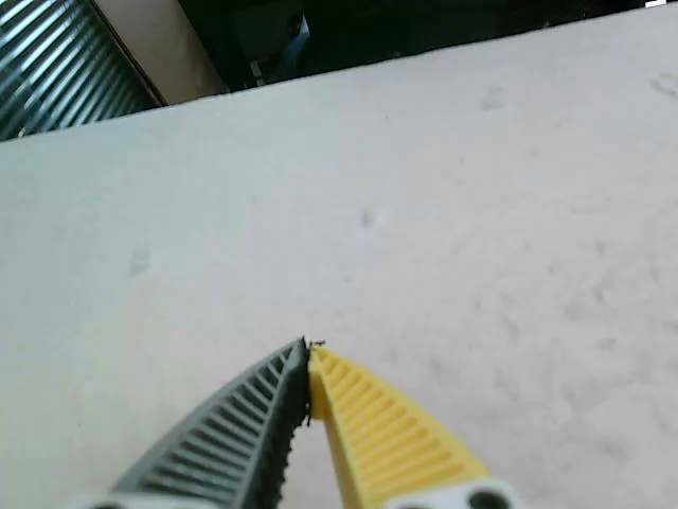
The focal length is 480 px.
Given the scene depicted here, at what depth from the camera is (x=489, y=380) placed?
0.205 metres

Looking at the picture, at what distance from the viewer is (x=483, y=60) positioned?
15.08 inches

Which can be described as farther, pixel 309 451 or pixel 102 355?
pixel 102 355

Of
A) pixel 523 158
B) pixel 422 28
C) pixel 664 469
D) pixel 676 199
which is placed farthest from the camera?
pixel 422 28

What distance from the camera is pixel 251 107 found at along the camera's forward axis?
411mm

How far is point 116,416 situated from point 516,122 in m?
0.294

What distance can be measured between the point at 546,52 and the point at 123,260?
34.5cm

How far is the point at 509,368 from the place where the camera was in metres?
0.206

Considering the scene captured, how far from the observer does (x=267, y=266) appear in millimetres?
277

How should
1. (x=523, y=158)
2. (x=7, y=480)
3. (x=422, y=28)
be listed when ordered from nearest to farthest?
1. (x=7, y=480)
2. (x=523, y=158)
3. (x=422, y=28)

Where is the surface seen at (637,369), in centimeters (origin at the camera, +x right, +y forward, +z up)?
(12.1, 19.5, -4.6)

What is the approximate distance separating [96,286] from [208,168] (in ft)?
0.389

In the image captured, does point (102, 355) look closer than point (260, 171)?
Yes

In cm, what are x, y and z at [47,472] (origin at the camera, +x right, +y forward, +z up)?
(-13.3, 21.7, -9.8)

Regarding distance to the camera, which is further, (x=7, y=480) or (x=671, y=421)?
(x=7, y=480)

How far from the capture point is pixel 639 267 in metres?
0.226

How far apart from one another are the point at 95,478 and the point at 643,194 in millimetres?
302

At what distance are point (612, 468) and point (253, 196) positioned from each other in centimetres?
24.8

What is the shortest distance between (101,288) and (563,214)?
0.271 metres

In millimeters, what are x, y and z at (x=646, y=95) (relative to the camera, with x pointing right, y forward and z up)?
(200, 311, 104)

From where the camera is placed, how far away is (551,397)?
0.639 feet

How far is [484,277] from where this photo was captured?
0.241 m

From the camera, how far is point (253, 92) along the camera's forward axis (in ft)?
1.403
